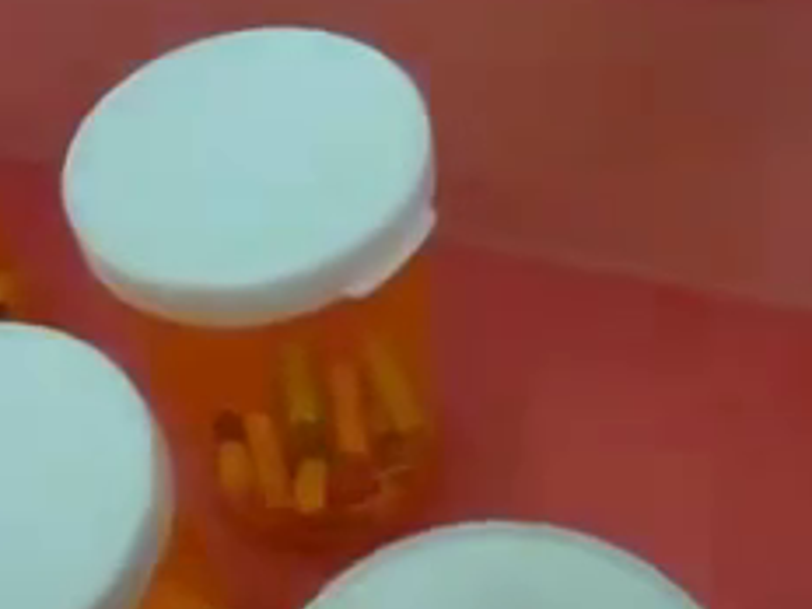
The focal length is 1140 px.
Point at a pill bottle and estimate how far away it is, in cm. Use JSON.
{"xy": [246, 166], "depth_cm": 14.0}
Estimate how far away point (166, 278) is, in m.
0.13
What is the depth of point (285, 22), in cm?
18.9
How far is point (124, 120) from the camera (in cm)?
14.6
